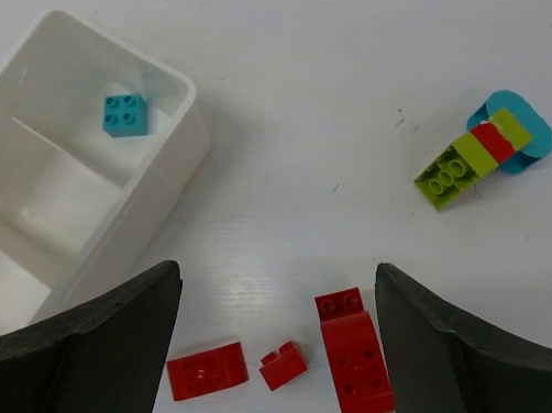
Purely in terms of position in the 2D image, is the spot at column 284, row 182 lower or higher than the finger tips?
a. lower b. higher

b.

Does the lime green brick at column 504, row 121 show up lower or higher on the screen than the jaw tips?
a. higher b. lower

a.

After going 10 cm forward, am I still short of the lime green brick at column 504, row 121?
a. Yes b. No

a.

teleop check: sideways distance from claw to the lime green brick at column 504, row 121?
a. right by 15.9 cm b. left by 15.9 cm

a.

